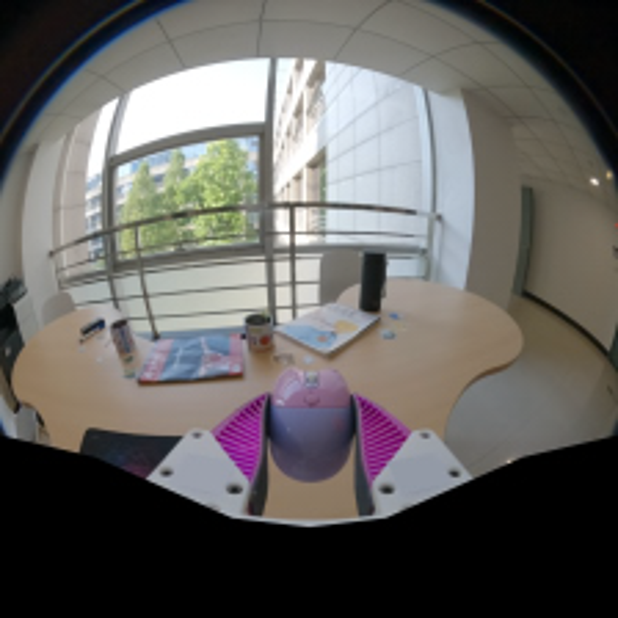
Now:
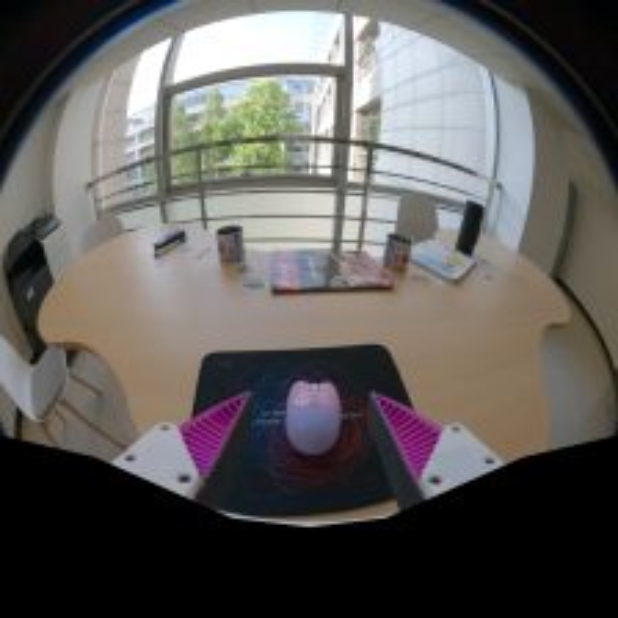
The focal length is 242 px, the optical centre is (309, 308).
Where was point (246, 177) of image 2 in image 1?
[181, 252]
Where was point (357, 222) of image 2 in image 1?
[287, 287]
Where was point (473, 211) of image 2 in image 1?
[371, 262]
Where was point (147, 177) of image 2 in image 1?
[97, 252]
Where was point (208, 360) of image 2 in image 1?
[87, 433]
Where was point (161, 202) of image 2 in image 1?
[109, 277]
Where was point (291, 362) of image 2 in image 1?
[129, 443]
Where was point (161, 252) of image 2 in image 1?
[85, 337]
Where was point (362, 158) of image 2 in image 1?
[287, 221]
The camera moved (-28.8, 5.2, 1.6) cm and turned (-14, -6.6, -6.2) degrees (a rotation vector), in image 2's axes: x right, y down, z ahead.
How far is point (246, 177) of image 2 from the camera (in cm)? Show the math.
In image 1: (181, 252)
Lens distortion: too large to triangulate
Estimated depth ≈ 166.1 cm
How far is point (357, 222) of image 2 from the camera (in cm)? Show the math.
In image 1: (287, 287)
Lens distortion: small
Without the rotation = (287, 287) rotated by (14, 6.6, 6.2) degrees = (320, 224)
Disparity in x = 320 - 357 = -37 px
Pixels from centre = 320 - 309 = 11 px
Depth = (focal length * move right - pixels from centre * move ahead) / disparity = (242 * (-28.8) - 11 * 1.6) / (-37) = (-6969.6 - 17.6) / (-37) = -6987.2 / (-37) = 188.8 cm
